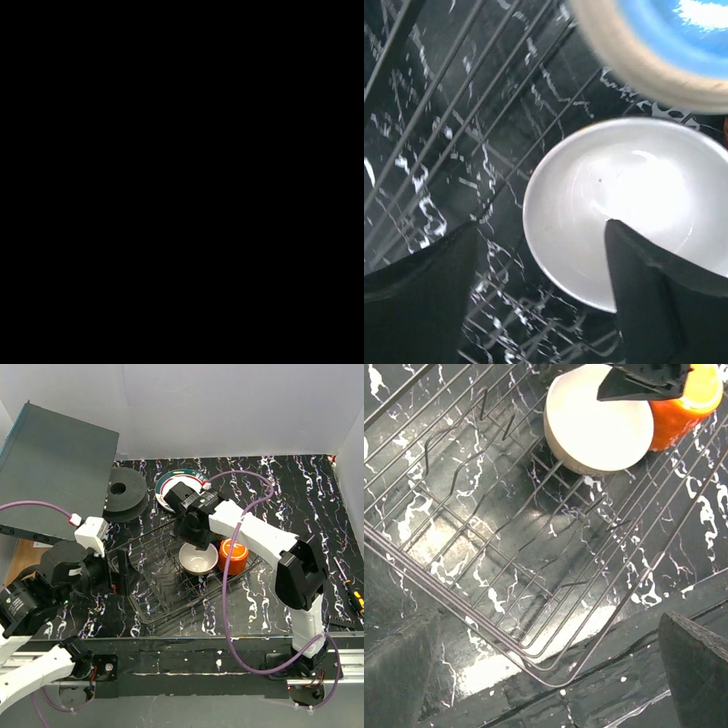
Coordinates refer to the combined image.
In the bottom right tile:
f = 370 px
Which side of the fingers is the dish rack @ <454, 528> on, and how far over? Looks like 4.1 inches left.
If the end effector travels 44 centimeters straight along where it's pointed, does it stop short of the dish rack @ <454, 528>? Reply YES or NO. NO
